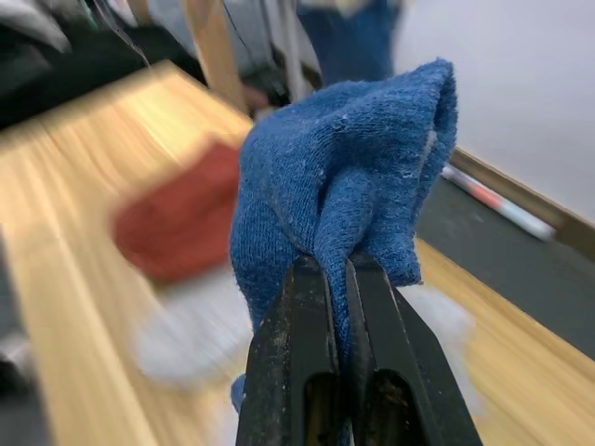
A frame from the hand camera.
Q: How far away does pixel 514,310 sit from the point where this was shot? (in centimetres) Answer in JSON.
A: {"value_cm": 26.0}
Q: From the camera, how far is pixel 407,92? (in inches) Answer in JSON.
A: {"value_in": 4.1}
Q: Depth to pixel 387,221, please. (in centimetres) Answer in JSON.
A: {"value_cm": 10.6}
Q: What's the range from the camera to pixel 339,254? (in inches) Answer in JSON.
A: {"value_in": 3.6}
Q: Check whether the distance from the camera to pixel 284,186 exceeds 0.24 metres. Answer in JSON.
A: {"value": false}
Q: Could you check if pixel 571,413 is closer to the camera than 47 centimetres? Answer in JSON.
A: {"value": true}
